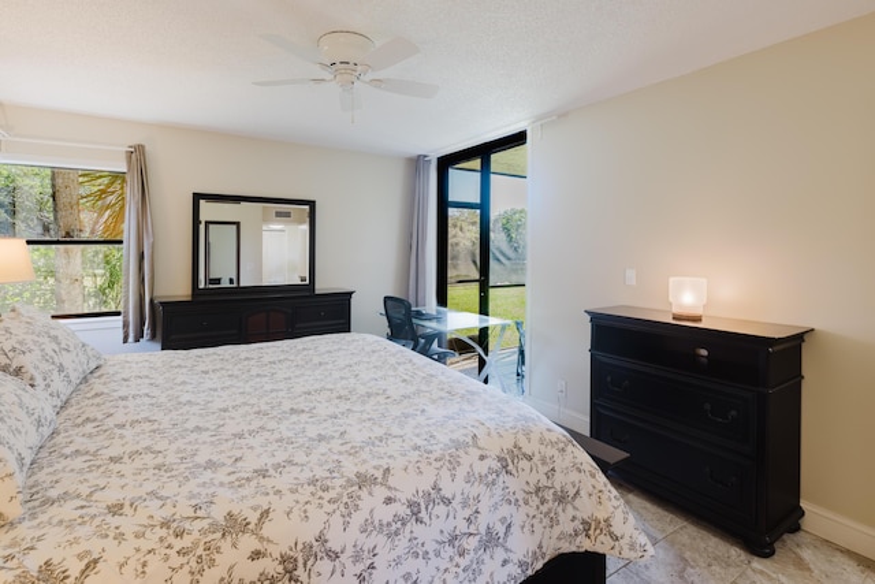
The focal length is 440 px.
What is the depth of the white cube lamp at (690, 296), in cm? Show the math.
Edges: (687, 277), (687, 321)
Physical size ≈ 24.2 cm
Size in pixels = 321 - 277 = 44 px
Depth = focal length * physical size / size in pixels = 440 * 24.2 / 44 = 242.0 cm
